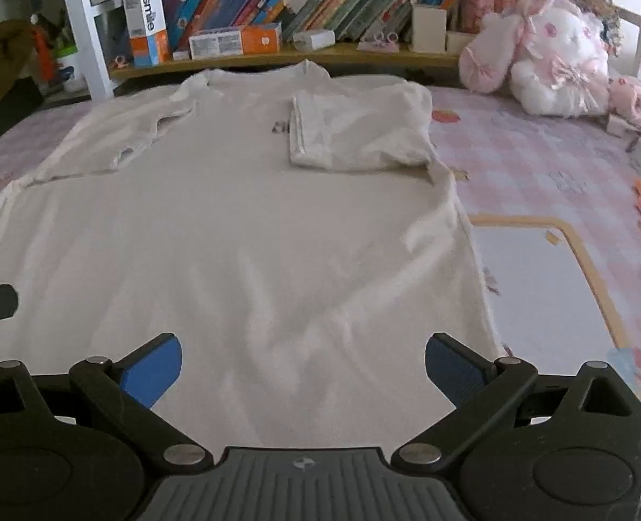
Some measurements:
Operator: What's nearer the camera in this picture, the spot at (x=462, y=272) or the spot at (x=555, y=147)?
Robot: The spot at (x=462, y=272).
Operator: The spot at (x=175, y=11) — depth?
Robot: 56.1 cm.
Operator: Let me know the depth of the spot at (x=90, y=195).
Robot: 36.1 cm.
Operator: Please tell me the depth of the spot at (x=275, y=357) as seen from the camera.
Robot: 22.5 cm.
